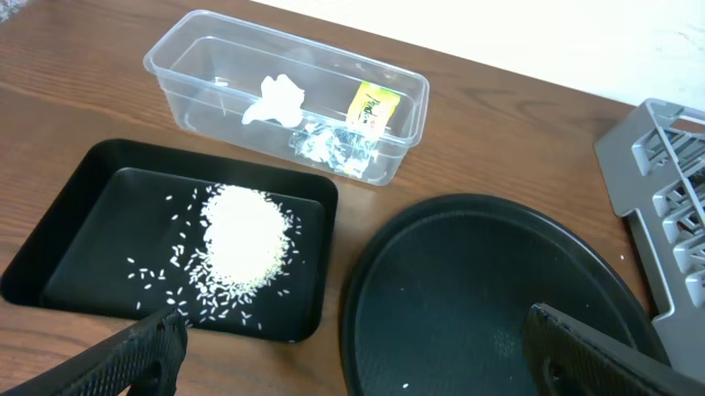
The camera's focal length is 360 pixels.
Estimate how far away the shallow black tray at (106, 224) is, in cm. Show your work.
Actual size ≈ 27.7 cm
Opposite edges: (43, 218), (328, 258)
Apparent size = sqrt((328 - 43)^2 + (258 - 218)^2) = 288 px
Depth = focal length * actual size / apparent size = 360 * 27.7 / 288 = 34.6 cm
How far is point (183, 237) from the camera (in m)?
0.382
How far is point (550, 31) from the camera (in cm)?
60.8
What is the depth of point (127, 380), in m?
0.073
